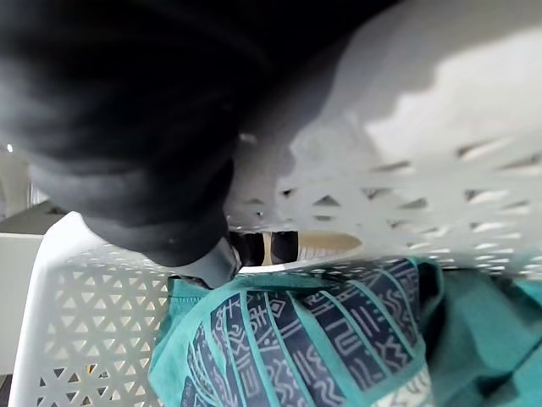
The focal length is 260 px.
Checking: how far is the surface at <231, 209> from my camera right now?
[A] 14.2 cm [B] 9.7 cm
[B]

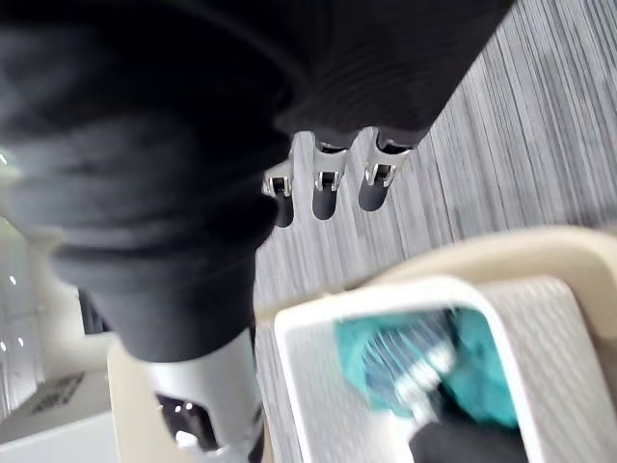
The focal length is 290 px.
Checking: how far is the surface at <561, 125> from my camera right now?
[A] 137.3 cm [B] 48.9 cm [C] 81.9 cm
[B]

